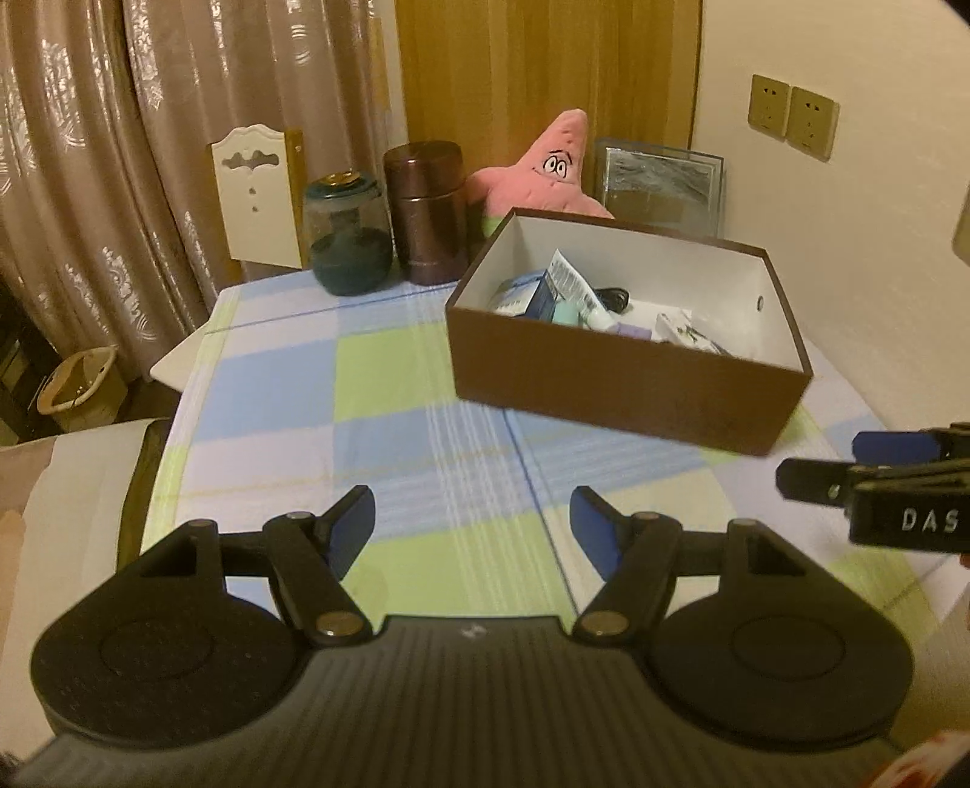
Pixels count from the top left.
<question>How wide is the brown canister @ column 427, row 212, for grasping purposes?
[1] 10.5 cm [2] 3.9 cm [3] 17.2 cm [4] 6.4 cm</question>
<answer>1</answer>
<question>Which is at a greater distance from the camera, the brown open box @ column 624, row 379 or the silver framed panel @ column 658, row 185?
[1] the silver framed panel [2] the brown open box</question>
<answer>1</answer>
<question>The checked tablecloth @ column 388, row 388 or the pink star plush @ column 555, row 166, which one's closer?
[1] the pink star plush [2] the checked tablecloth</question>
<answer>2</answer>
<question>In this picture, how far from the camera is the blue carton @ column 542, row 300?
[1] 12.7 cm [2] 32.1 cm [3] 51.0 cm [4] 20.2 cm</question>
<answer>3</answer>
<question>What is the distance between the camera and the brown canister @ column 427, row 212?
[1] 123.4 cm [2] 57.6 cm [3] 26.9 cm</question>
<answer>2</answer>
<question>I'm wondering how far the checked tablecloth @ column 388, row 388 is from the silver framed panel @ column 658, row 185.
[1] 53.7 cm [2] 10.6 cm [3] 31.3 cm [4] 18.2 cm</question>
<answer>1</answer>
